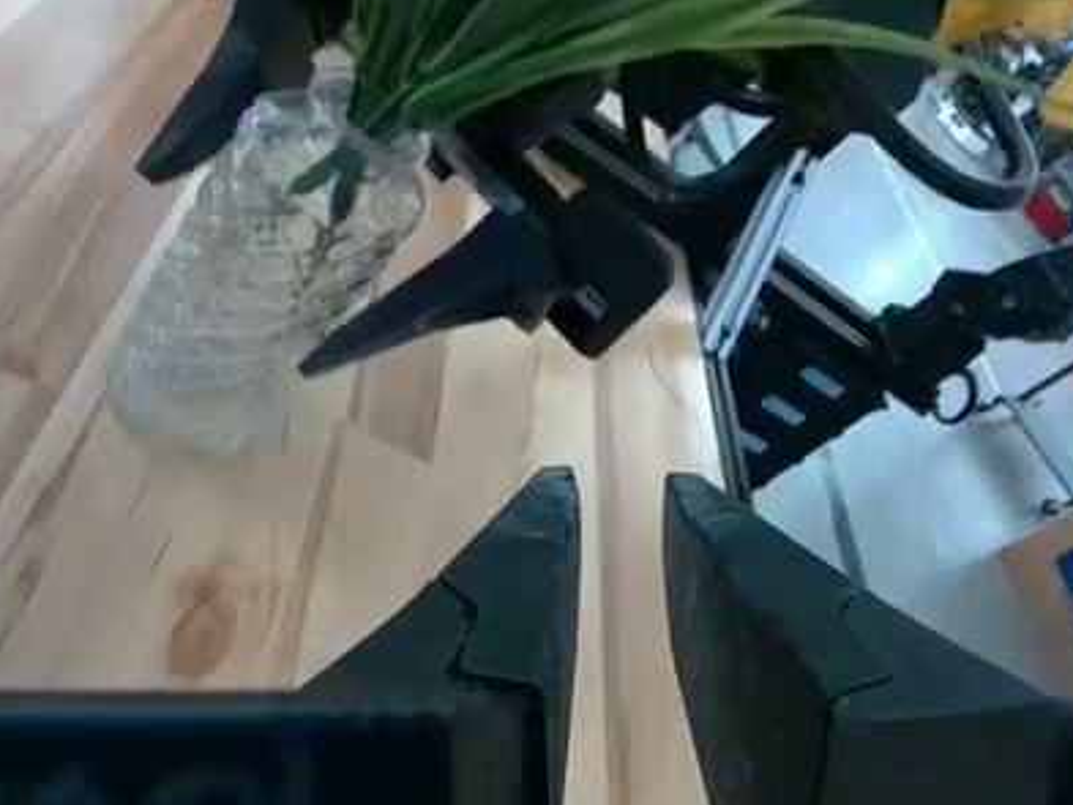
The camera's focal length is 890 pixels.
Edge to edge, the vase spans 5 centimetres.
